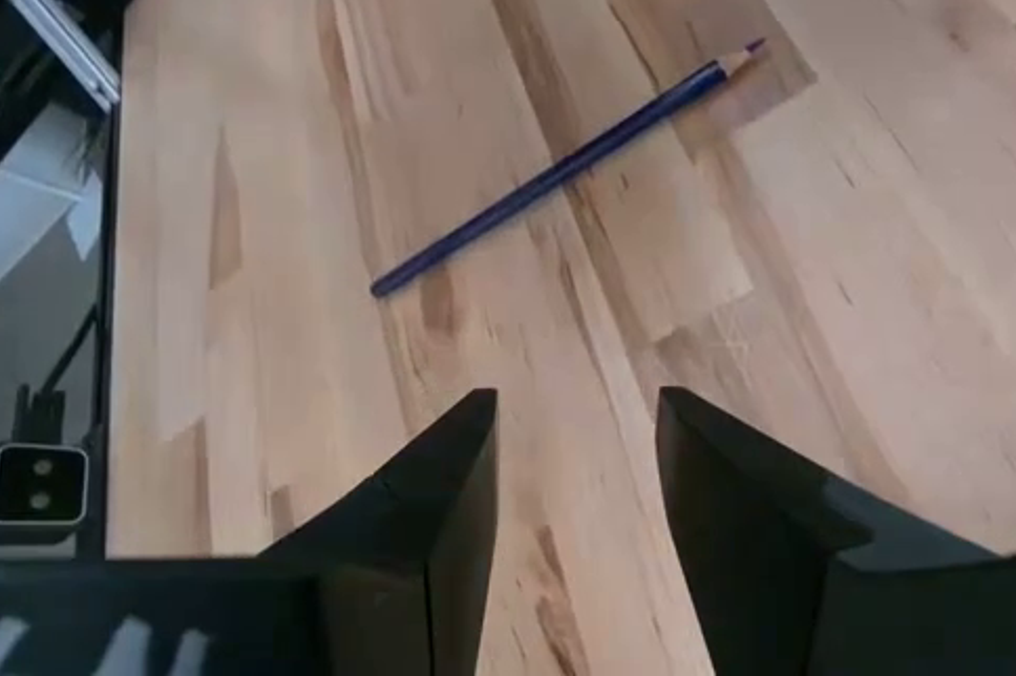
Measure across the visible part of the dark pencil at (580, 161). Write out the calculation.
Real size ≈ 17.4 cm
Edges: (376, 295), (762, 43)
Size in the image = √((762 - 376)² + (295 - 43)²) = 461 px
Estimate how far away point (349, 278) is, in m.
0.307
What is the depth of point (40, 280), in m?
2.892
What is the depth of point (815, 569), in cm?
6.1
